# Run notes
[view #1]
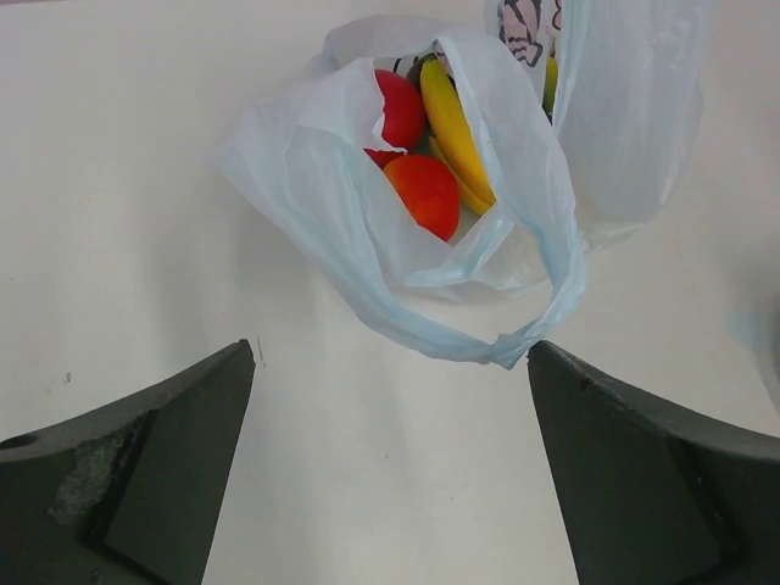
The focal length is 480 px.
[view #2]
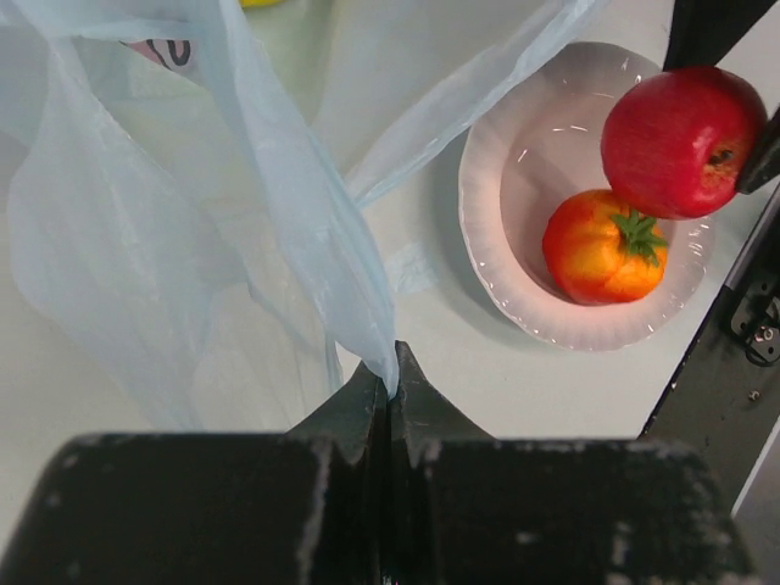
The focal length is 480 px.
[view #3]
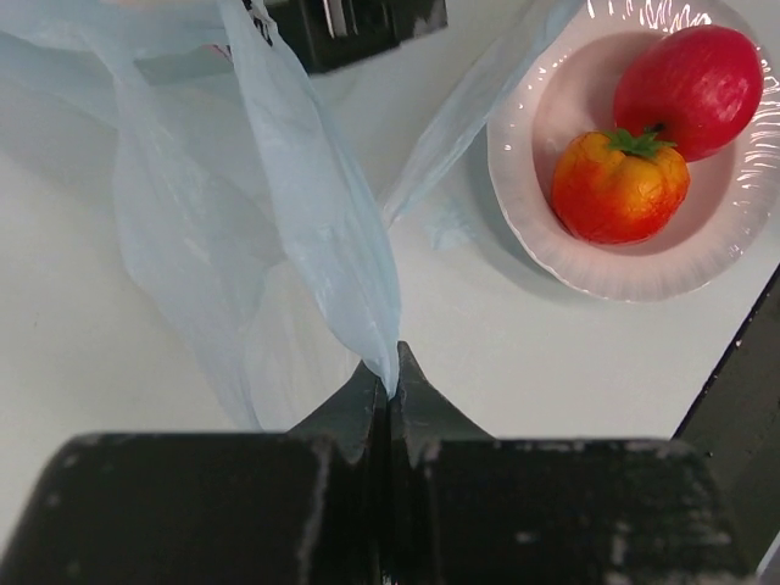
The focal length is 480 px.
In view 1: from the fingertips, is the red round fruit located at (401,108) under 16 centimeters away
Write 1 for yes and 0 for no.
0
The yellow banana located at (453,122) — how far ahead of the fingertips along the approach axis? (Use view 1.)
24.8 centimeters ahead.
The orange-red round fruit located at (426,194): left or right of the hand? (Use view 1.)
Looks like right.
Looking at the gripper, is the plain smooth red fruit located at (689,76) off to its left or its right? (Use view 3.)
The answer is right.
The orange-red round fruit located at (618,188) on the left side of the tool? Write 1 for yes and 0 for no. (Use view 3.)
0
